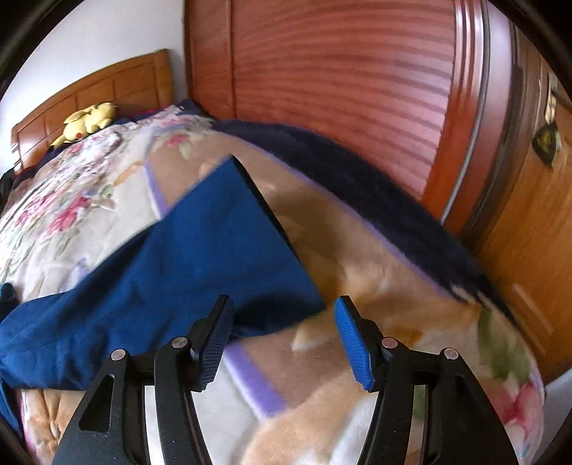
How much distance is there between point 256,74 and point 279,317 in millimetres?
573

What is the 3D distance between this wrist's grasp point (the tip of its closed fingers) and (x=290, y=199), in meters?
0.09

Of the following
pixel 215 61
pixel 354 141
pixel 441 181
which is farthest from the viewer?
pixel 215 61

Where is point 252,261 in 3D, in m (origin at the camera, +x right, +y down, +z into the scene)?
(-0.017, 0.010, 0.121)

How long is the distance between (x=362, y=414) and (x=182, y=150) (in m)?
0.36

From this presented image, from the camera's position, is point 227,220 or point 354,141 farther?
point 354,141

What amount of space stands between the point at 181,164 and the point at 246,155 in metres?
0.10

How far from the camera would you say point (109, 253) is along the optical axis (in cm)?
18.9

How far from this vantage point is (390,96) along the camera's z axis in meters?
0.22

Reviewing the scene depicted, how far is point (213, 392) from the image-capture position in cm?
10.1

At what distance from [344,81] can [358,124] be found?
0.249 feet

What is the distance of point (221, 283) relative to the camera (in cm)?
12.5

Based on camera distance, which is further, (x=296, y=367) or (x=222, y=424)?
(x=296, y=367)

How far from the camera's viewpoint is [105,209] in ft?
0.85

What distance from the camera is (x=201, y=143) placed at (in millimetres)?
282

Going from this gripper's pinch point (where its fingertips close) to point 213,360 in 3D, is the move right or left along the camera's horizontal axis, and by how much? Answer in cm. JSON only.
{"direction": "left", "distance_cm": 2.9}

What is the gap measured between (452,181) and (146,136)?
1.854 feet

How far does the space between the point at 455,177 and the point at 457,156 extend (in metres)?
0.03

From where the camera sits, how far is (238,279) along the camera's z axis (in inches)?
4.87

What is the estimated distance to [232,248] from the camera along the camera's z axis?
0.398 ft

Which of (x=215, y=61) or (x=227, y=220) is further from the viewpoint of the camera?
(x=215, y=61)

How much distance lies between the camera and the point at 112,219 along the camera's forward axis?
0.23 metres

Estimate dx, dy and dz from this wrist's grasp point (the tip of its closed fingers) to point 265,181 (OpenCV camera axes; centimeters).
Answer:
(-1.8, -9.5, 7.0)

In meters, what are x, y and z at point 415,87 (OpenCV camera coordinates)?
(0.162, -0.192, 0.183)

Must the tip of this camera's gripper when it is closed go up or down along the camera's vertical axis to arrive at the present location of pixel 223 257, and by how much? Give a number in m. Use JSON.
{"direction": "up", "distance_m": 0.029}

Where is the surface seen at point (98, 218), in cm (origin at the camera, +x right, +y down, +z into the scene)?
(-28.3, -3.9, 24.7)

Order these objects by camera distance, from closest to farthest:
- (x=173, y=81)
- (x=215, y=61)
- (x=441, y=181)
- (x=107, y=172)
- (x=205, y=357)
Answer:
(x=205, y=357) < (x=441, y=181) < (x=107, y=172) < (x=215, y=61) < (x=173, y=81)
